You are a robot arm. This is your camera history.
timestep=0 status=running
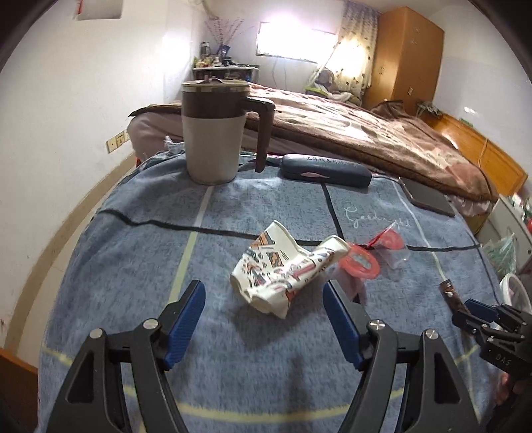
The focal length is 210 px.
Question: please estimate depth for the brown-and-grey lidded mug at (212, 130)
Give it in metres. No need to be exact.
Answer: About 0.21m.

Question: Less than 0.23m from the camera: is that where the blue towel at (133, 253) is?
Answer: Yes.

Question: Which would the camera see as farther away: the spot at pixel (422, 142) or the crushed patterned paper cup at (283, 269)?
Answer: The spot at pixel (422, 142).

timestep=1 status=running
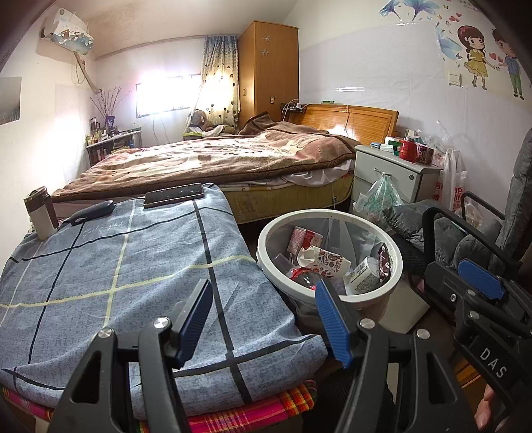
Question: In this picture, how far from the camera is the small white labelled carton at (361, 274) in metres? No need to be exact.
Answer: About 0.31m.

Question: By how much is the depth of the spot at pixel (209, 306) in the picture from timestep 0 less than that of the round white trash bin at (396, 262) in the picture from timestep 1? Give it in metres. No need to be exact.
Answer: 0.12m.

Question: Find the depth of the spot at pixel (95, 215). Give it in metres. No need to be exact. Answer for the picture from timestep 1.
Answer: About 0.39m.

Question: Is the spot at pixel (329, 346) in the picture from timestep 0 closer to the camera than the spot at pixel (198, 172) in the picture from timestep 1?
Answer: Yes.

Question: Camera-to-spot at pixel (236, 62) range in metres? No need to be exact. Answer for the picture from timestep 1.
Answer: About 2.12m.

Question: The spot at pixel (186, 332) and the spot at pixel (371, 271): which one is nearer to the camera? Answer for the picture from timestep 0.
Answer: The spot at pixel (186, 332).

